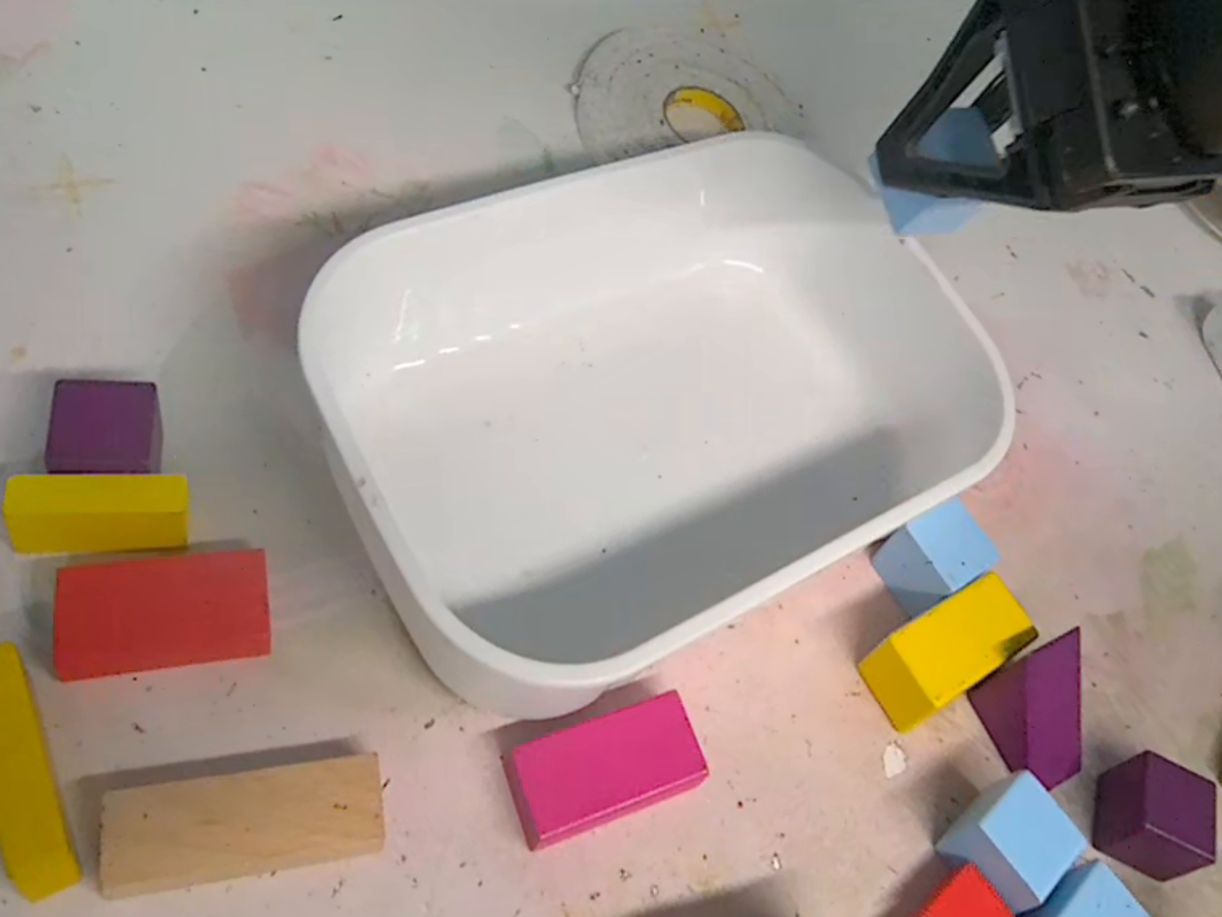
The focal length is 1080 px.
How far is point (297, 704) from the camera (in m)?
0.337
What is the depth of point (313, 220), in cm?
43.4
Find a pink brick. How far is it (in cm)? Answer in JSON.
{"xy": [588, 775], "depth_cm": 33.8}
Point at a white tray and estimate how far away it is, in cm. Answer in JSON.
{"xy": [652, 378], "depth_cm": 44.0}
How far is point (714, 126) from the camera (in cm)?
53.0
